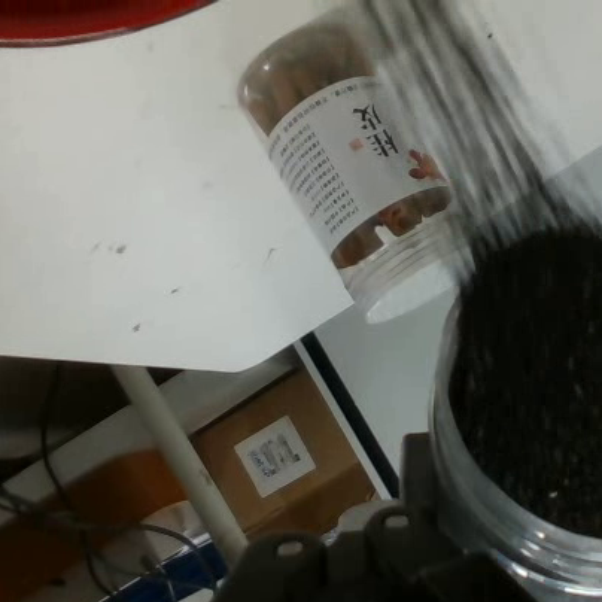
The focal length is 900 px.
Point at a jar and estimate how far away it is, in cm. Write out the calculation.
Position in the image: (368, 187)
Edge pixels: (282, 39), (433, 296)
Size in the image = √((433 - 282)² + (296 - 39)²) = 298 px
Physical size ≈ 12.7 cm
Depth = focal length × physical size / size in the image = 900 × 12.7 / 298 = 38.4 cm
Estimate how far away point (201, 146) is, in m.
0.432
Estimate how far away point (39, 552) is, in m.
1.336
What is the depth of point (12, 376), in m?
1.415
